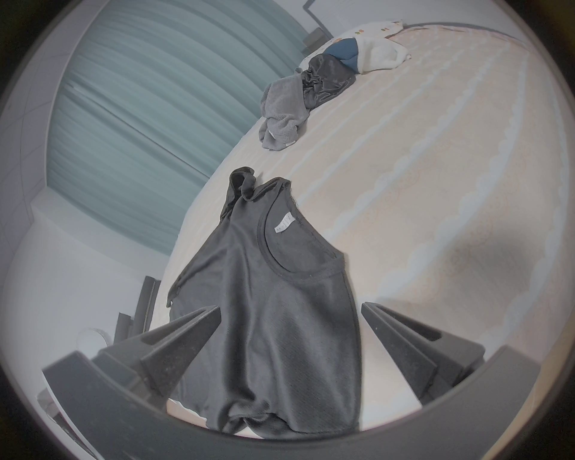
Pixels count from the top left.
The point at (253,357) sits 13.8 cm from the camera.
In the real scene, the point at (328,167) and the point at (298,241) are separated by 11.2 cm, point to point.
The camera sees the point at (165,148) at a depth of 115.9 cm.
